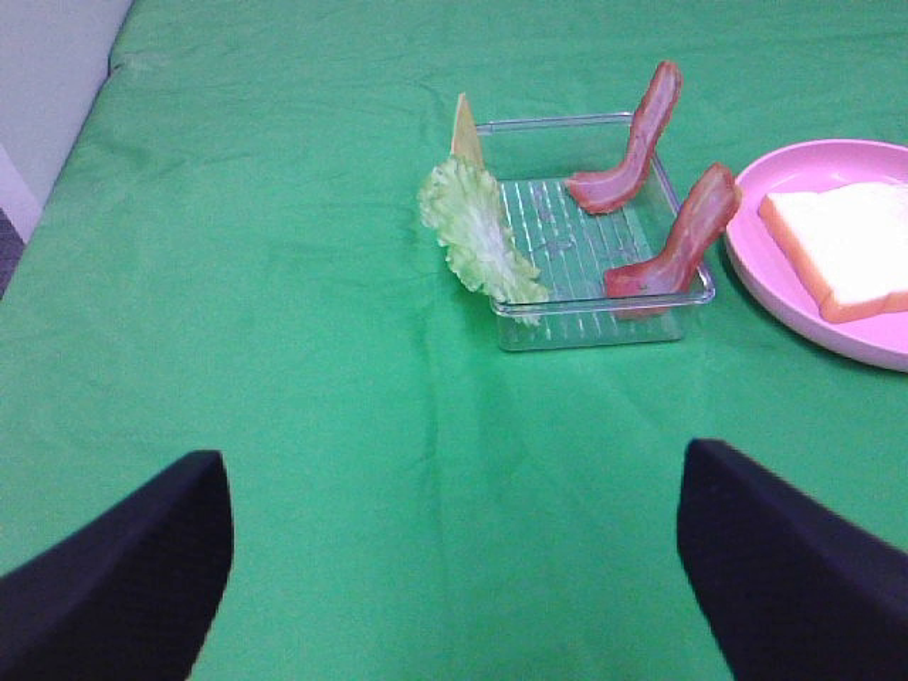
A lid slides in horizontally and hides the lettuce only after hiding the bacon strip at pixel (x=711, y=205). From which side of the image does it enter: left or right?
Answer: right
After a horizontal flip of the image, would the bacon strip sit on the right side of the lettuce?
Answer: no
